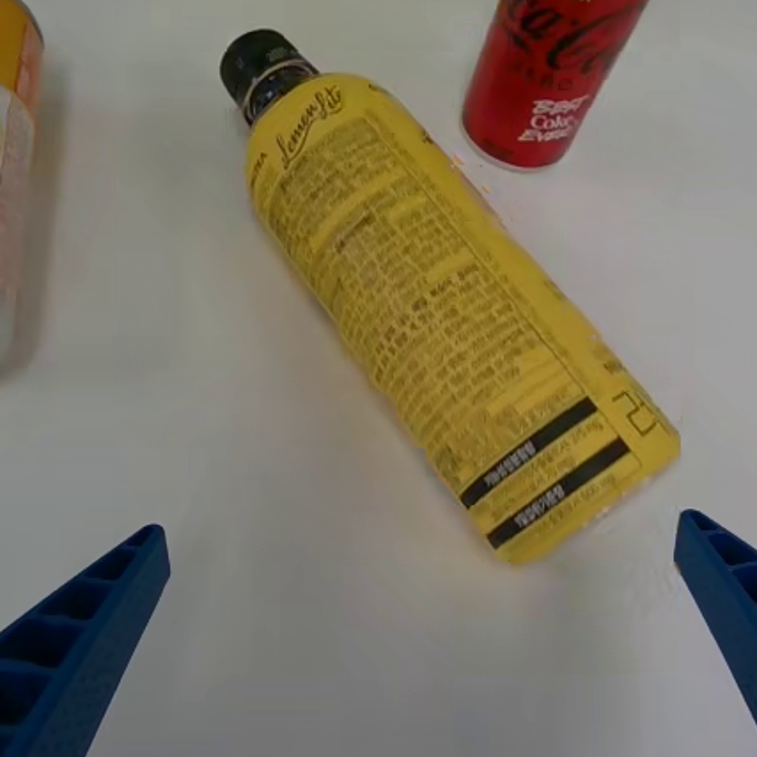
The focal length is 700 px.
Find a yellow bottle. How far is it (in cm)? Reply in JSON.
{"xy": [444, 325], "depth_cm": 19.3}
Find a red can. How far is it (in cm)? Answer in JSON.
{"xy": [564, 23], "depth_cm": 24.7}
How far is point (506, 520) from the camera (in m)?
0.186
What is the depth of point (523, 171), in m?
0.314
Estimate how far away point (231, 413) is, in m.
0.226
